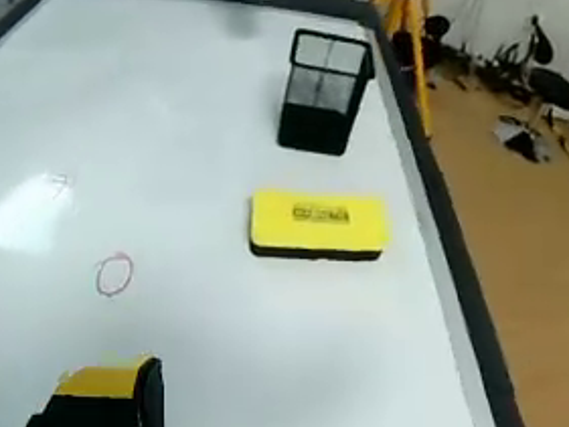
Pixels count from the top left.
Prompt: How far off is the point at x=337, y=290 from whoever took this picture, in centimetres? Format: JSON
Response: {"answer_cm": 32.4}

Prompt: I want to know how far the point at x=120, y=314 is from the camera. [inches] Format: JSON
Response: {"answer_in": 11.3}

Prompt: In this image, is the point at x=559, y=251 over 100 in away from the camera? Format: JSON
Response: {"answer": false}

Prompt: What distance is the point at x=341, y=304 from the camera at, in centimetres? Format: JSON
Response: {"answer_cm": 31.6}

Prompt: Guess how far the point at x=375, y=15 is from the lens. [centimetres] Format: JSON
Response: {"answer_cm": 71.8}

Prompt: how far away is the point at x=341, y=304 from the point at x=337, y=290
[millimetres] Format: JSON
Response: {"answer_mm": 13}

